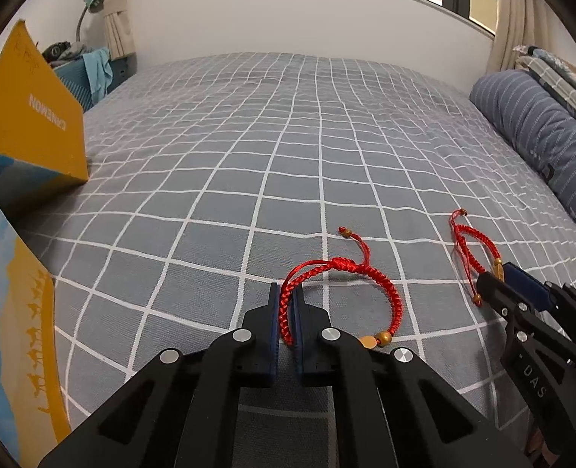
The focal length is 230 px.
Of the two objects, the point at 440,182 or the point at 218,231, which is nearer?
the point at 218,231

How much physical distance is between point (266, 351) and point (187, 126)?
14.30 inches

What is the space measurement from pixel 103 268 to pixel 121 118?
0.505 meters

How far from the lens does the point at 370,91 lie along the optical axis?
53.0 centimetres

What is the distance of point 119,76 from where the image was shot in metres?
0.665

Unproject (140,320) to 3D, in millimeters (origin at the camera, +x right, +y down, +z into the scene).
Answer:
(-81, 47, 103)

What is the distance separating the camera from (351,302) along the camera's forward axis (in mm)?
121

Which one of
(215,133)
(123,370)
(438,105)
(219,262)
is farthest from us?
(438,105)

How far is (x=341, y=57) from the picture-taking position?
72.2cm

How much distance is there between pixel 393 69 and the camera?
64.7 cm

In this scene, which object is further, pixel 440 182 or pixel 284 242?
pixel 440 182

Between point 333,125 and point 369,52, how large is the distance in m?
0.718

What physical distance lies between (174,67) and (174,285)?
95.5 cm

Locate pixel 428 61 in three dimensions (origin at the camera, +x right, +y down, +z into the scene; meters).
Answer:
(0.602, -0.735, 0.650)

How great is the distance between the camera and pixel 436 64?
0.645 metres

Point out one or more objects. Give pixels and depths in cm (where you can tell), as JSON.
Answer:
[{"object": "open box", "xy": [37, 112]}, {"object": "bedsheet", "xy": [249, 146], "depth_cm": 25.6}]

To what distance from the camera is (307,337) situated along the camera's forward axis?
2.95 inches

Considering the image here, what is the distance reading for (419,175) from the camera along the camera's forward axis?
234mm
